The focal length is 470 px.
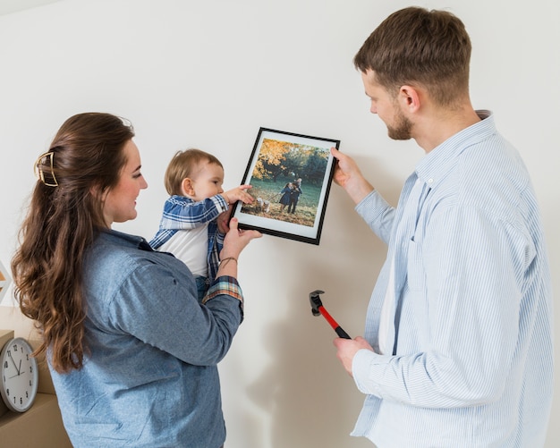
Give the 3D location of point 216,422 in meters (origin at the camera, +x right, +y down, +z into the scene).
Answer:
(-0.18, 0.56, 1.33)

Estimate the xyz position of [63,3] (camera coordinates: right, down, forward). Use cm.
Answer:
(-101, -104, 222)

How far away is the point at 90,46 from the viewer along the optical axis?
2137 mm

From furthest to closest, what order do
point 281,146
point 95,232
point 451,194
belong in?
point 281,146
point 95,232
point 451,194

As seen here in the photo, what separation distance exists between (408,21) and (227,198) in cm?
71

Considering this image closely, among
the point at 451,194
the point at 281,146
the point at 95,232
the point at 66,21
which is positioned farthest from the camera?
the point at 66,21

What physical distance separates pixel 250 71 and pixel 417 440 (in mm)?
1365

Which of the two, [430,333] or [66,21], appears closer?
[430,333]

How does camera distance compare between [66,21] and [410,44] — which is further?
[66,21]

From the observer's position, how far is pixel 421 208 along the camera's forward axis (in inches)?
42.0

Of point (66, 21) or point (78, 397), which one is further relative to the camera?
point (66, 21)

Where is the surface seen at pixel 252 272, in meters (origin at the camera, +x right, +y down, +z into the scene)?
(-0.11, 0.19, 1.82)

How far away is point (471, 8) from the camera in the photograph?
1.47m

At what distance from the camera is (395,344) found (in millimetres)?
1108

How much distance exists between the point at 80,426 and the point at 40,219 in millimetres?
543

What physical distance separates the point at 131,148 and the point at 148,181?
86 cm

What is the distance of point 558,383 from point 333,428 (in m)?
0.76

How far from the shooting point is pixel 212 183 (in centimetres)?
159

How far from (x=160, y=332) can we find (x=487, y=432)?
73 cm

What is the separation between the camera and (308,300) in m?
1.74

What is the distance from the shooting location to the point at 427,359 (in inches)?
36.0

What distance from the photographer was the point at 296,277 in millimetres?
1754

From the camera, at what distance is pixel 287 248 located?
69.3 inches
